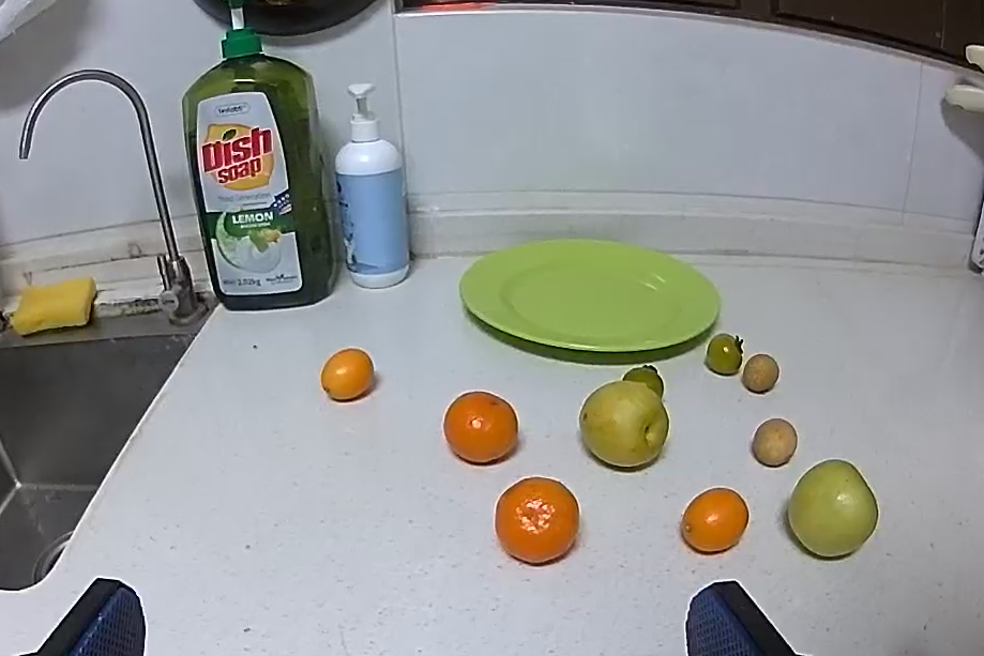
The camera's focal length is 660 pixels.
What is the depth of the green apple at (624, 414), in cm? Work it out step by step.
True size ≈ 4.9 cm
Edge pixels: (624, 380), (624, 468)
Size in pixels = 468 - 380 = 88 px
Depth = focal length · true size / size in pixels = 660 · 4.9 / 88 = 36.8 cm
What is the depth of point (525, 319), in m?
0.517
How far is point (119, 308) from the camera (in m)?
0.654
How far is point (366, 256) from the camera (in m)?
0.591
